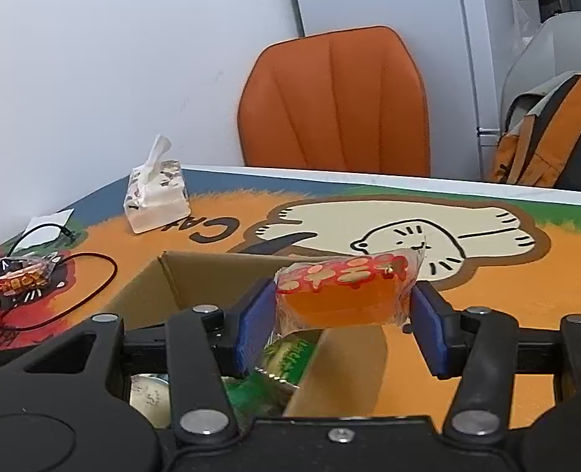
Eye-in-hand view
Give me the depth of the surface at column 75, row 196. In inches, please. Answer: 34.1in
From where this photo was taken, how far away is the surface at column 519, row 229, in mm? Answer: 427mm
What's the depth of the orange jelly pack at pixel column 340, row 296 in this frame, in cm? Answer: 13.6cm
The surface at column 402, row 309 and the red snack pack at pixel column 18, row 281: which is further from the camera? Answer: the red snack pack at pixel column 18, row 281
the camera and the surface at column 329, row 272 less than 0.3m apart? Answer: yes
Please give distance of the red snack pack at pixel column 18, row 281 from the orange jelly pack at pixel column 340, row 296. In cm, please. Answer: 55.5cm
